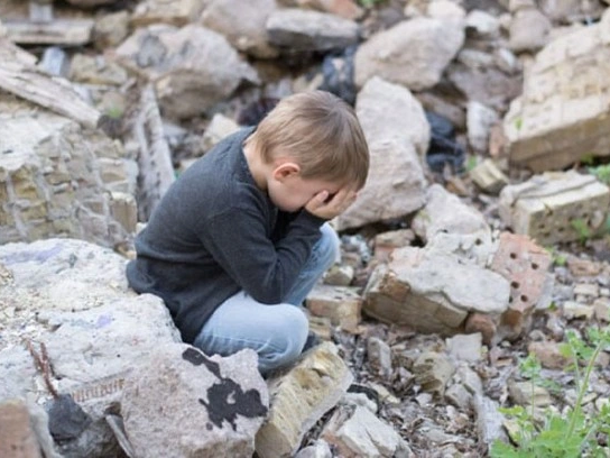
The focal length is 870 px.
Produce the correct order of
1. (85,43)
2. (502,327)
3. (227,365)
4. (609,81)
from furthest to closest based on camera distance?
(85,43) > (609,81) > (502,327) > (227,365)

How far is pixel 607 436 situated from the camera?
3.12 metres

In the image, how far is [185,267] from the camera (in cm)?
291

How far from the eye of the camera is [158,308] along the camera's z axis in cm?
283

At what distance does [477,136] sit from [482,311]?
71.9 inches

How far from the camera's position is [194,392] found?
236cm

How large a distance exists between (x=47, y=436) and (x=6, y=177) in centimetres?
169

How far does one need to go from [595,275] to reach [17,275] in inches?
107

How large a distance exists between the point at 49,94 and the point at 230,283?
1.76 meters

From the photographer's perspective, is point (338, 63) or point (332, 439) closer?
point (332, 439)

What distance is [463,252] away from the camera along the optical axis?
3956mm

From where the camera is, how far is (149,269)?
9.81 ft

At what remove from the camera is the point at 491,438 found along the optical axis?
10.2 ft

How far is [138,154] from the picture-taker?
4.80 m

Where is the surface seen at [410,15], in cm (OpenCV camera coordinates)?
(73, -147, 594)

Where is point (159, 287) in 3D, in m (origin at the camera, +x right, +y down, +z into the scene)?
(-0.49, 0.20, 2.96)

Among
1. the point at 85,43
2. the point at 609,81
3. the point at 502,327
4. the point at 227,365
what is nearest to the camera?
the point at 227,365

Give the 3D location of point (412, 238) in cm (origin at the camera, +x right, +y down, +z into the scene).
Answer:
(54, 5, 432)

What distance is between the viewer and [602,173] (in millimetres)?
4685

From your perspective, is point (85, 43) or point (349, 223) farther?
point (85, 43)

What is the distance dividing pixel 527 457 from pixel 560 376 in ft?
2.91

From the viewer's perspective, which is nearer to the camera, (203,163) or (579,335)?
(203,163)

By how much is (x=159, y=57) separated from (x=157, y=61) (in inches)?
1.0
